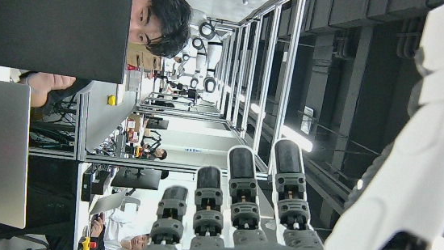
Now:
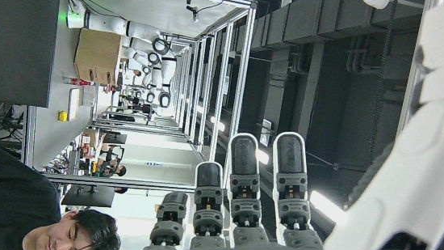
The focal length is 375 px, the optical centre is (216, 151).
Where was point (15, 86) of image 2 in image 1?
[93, 62]
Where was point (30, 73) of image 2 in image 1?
[107, 48]
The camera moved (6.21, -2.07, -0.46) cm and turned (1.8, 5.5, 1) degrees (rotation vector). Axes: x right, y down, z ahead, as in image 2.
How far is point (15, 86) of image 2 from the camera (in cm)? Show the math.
Match in image 1: (93, 62)
Lens distortion: small
Without the rotation = (93, 62) rotated by (-1.8, -5.5, -1) degrees = (51, 74)
Parallax in x = 51 - 15 = 36 px
Pixels from centre = 51 - 216 = -165 px
Depth = (focal length · move right - pixels from centre · move ahead) / parallax = (375 · 6.21 - (-165) · (-0.46)) / 36 = (2328.75 - 75.9) / 36 = 2252.85 / 36 = 62.6 cm
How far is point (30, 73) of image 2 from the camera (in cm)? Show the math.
Match in image 1: (107, 48)
Lens distortion: small
Without the rotation = (107, 48) rotated by (-1.8, -5.5, -1) degrees = (66, 60)
Parallax in x = 66 - 30 = 36 px
Pixels from centre = 66 - 216 = -150 px
Depth = (focal length · move right - pixels from centre · move ahead) / parallax = (375 · 6.21 - (-150) · (-0.46)) / 36 = (2328.75 - 69) / 36 = 2259.75 / 36 = 62.8 cm
